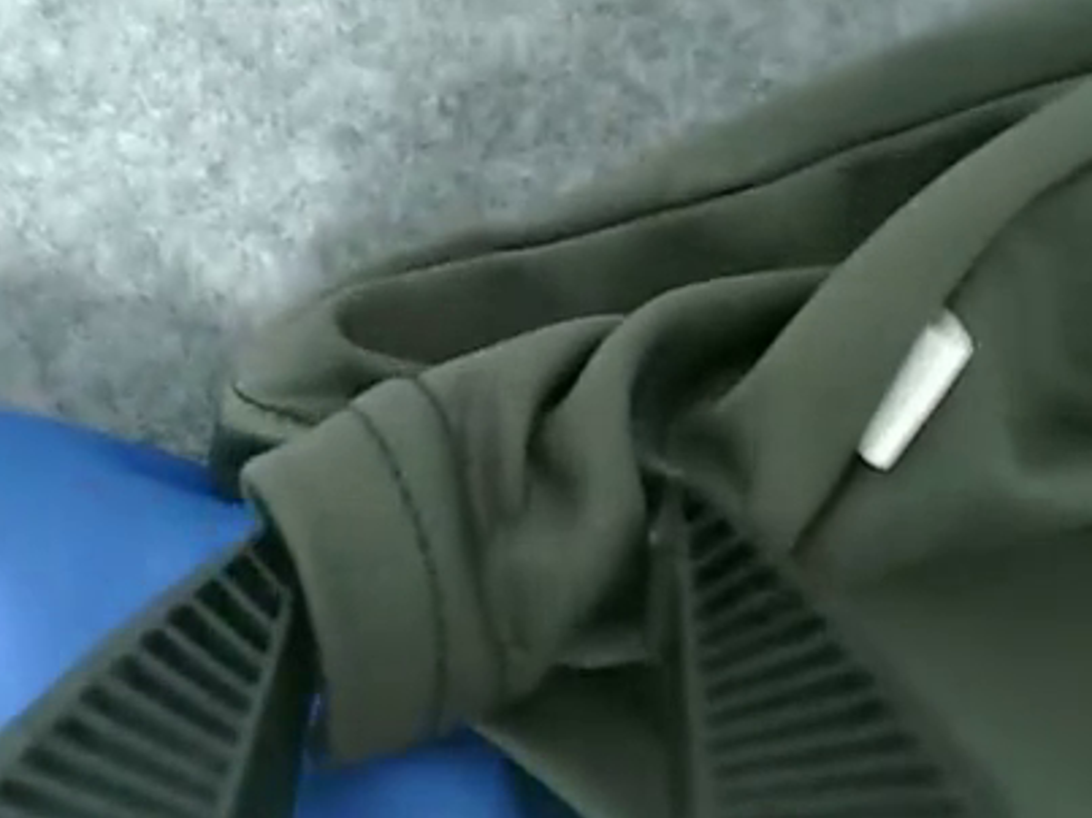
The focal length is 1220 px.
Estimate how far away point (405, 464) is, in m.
0.122
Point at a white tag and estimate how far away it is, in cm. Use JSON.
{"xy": [941, 353], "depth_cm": 13.1}
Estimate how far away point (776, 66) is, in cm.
15.5
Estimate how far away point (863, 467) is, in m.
0.133
